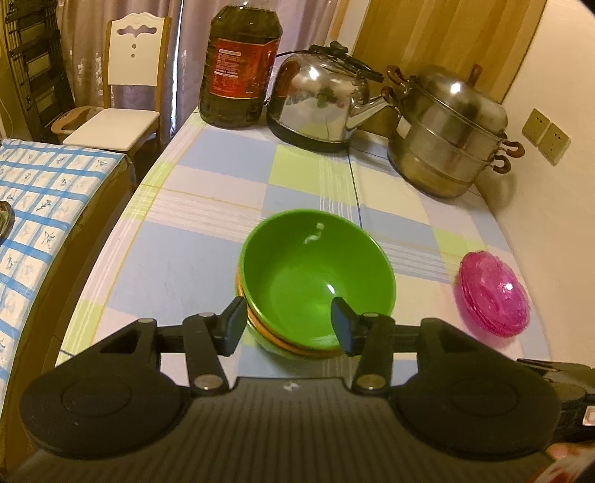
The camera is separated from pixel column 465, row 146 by 19.4 inches.
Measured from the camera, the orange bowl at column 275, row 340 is 8.7 inches away.
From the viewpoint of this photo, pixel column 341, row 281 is 12.1 inches away.
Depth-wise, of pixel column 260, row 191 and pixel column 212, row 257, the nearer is pixel column 212, row 257.
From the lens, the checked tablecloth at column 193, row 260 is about 13.9 inches away.
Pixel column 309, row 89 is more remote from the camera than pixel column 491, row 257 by 3.3 inches.
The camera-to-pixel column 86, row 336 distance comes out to 9.5 inches.
